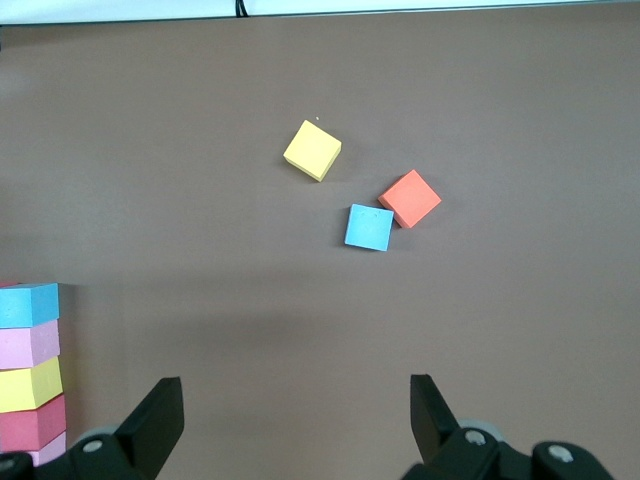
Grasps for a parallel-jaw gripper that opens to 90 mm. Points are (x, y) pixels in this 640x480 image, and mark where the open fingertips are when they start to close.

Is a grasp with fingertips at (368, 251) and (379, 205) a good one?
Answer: Yes

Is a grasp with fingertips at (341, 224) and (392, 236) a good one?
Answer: Yes

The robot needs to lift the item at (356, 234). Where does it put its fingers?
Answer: [[340, 222], [393, 232]]

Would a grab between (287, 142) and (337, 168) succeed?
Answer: Yes

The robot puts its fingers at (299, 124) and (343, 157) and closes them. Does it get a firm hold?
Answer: Yes

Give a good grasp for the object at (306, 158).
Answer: [[289, 139], [336, 168]]

